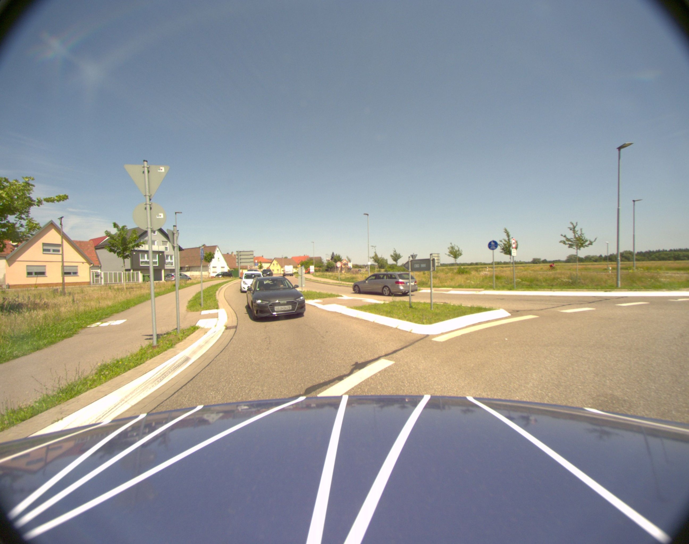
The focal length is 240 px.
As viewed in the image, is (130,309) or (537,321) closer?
(537,321)

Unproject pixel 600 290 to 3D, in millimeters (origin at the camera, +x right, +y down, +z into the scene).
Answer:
(15041, 908, 14311)

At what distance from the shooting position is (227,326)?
8.31 meters

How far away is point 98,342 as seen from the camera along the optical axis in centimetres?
662

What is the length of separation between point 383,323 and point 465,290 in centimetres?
1356

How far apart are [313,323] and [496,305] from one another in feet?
25.5

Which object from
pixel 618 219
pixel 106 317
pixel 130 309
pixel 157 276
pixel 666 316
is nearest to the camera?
pixel 666 316

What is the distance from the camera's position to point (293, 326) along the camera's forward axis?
770 centimetres

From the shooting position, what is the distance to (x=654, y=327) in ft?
19.5

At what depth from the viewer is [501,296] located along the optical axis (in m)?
13.4

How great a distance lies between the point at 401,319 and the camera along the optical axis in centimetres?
716

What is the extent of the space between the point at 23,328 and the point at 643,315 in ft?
59.8

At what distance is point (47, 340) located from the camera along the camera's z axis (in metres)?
6.65

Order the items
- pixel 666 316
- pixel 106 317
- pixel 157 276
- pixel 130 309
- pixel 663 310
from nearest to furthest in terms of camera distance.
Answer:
pixel 666 316 → pixel 663 310 → pixel 106 317 → pixel 130 309 → pixel 157 276

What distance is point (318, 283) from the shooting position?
31172mm

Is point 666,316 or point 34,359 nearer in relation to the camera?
point 34,359

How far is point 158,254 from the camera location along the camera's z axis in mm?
45007

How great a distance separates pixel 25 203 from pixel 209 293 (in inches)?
366

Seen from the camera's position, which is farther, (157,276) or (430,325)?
(157,276)

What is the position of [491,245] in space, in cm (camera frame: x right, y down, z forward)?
(886, -180, 1473)

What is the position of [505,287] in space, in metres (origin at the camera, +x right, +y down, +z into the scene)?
(11.50, 0.89, 17.46)

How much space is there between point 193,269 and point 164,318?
52876 mm

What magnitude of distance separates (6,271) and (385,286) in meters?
40.7
